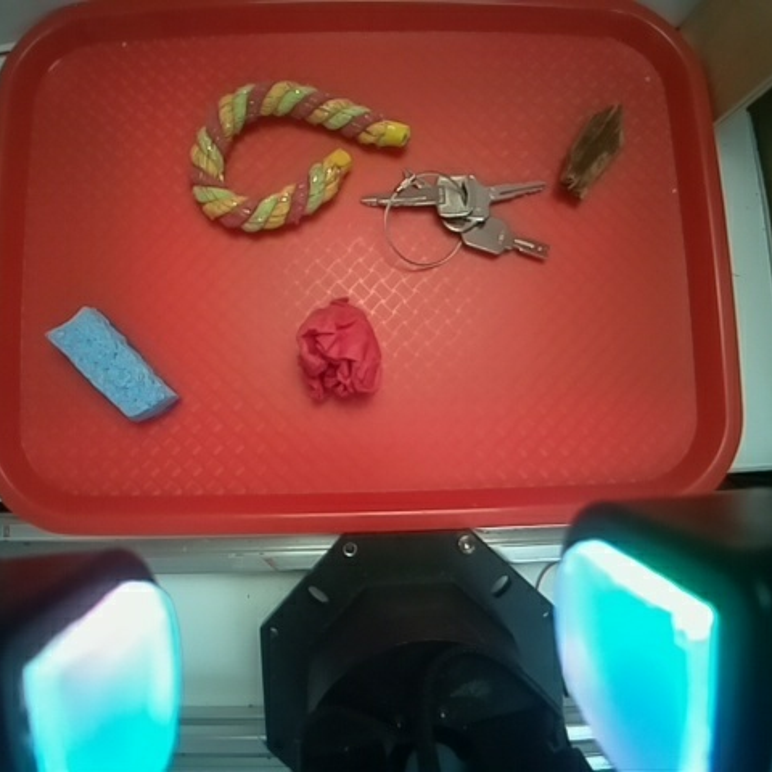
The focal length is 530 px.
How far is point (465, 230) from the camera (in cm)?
28.4
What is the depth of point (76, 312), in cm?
28.0
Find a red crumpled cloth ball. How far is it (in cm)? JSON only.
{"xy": [336, 349], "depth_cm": 24.2}
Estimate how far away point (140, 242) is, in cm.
28.4
